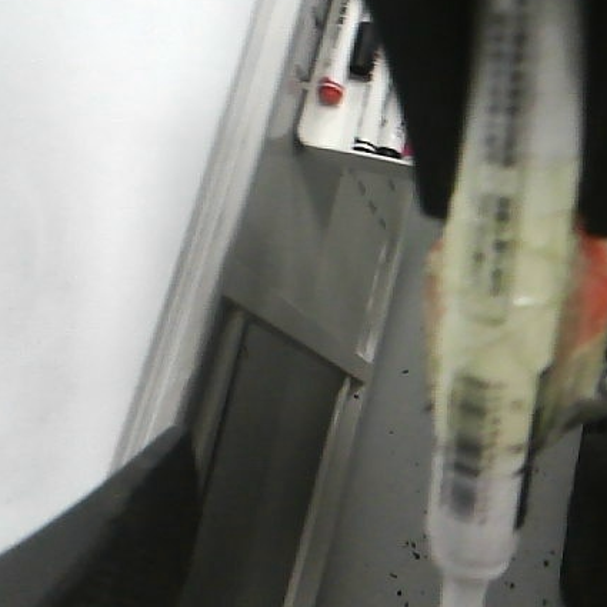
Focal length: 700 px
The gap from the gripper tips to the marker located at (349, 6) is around 40cm.
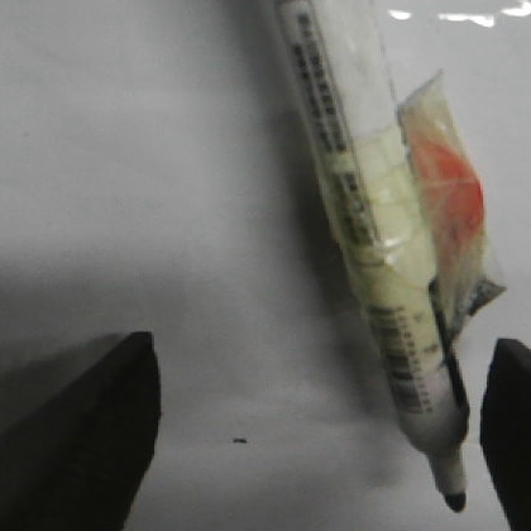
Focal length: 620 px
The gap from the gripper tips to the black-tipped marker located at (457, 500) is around 4cm.
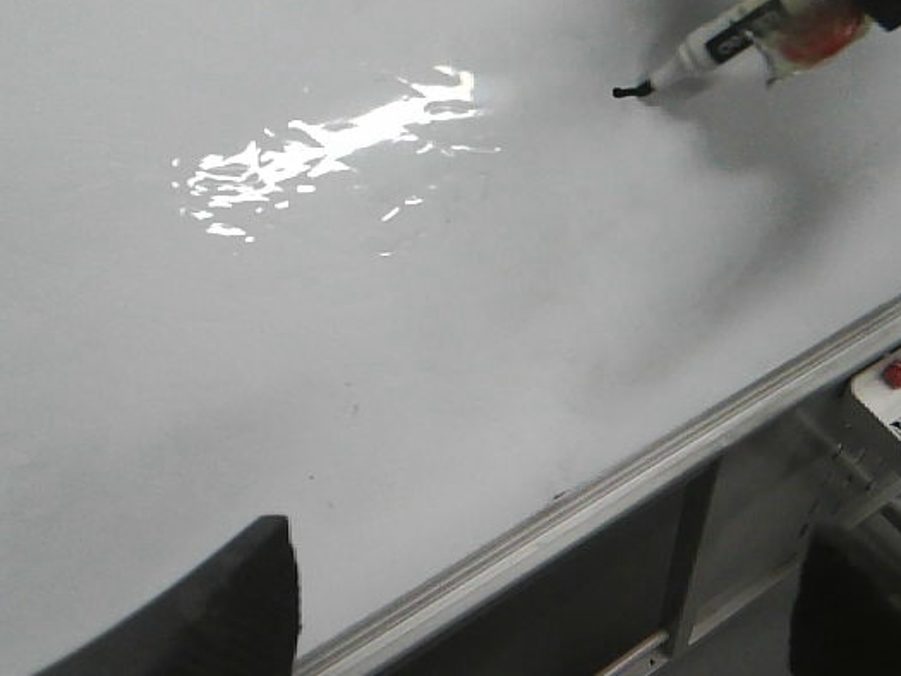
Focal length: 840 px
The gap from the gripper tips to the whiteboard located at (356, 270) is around 17cm.
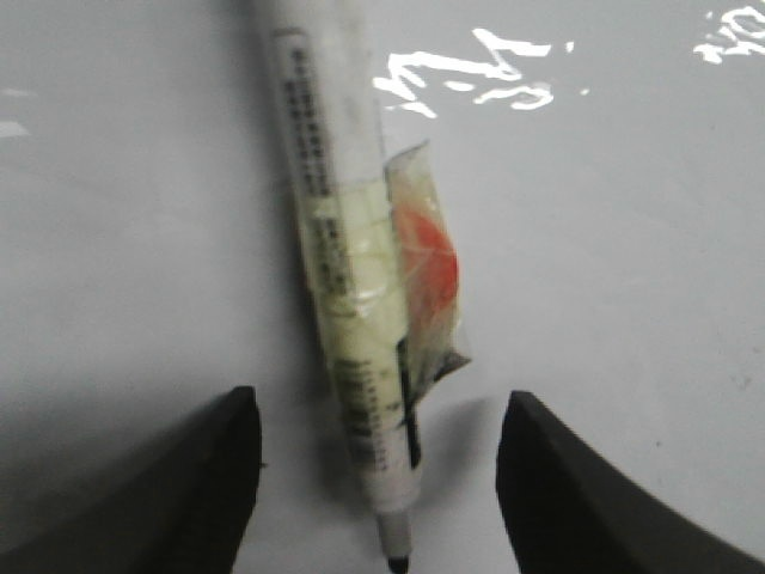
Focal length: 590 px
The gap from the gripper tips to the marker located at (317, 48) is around 7cm.
